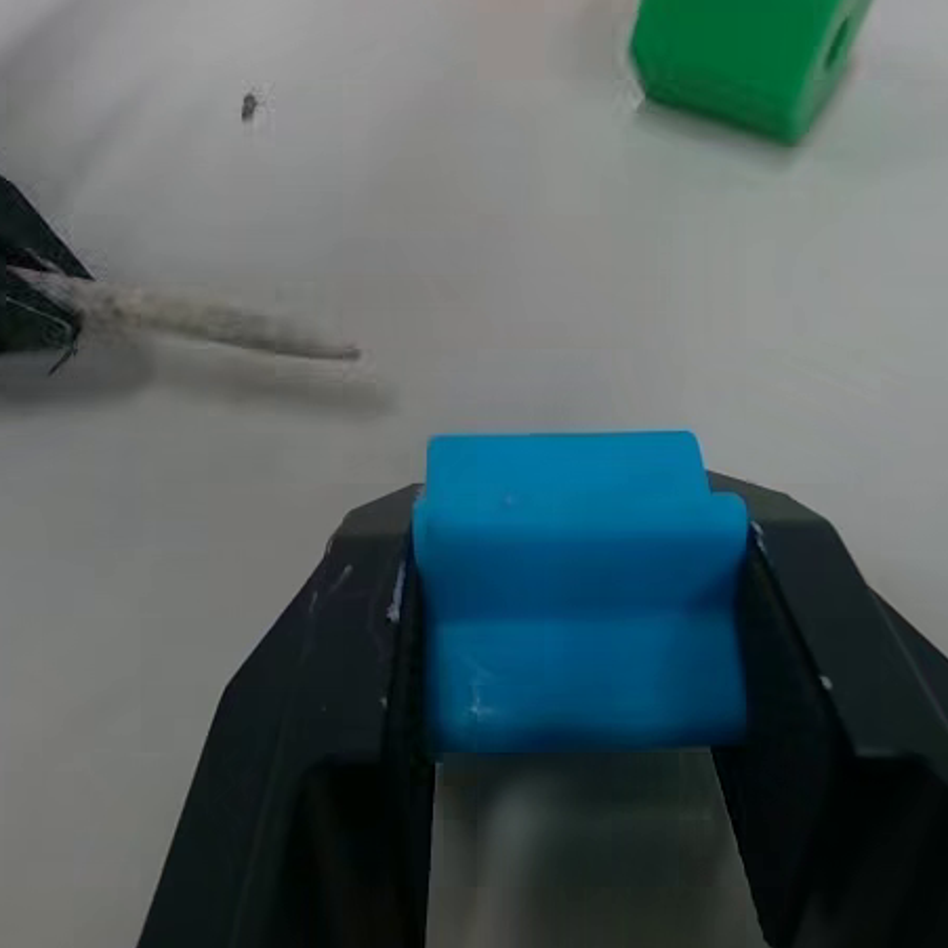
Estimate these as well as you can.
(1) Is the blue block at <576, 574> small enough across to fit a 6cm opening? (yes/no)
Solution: yes
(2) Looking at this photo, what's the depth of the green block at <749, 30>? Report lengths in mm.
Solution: about 128mm
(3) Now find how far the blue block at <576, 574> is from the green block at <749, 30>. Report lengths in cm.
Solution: about 10.0cm
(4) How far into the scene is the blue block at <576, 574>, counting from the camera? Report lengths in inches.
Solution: about 2.9in
